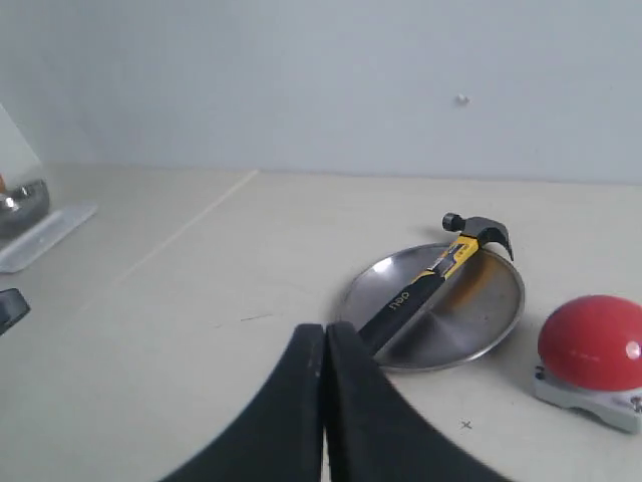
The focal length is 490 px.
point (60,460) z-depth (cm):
54.4
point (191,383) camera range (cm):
57.1
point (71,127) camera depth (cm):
141.2
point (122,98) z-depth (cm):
115.8
